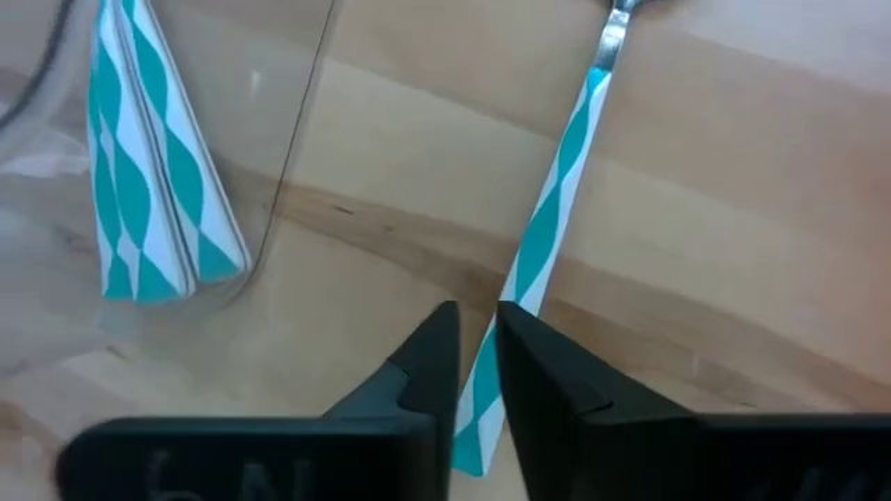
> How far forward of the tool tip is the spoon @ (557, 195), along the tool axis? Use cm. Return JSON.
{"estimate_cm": 3}
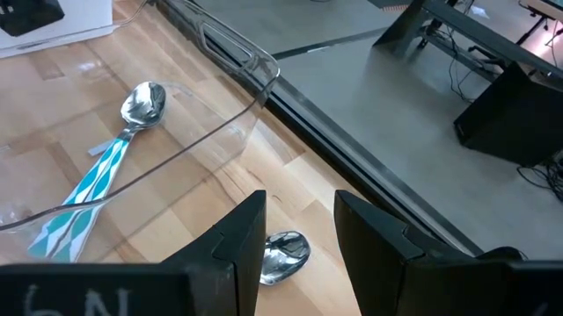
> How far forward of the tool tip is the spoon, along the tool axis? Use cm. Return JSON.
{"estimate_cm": 11}
